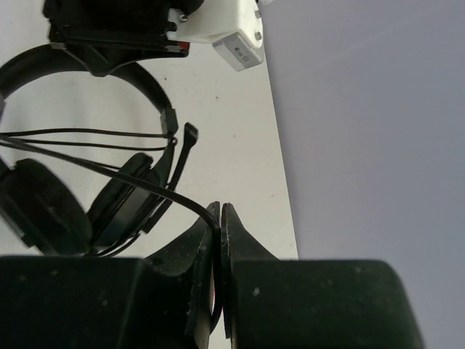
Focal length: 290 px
Question: In a sideways sweep starting at the far right edge of the camera view, does the gripper line up with the ear cup located at (68, 214) before or after its current spot?
Answer: after

Question: If a hook dragged the ear cup located at (68, 214) horizontally until it reached the nearer side edge of the picture, would it move left or right?
Answer: left

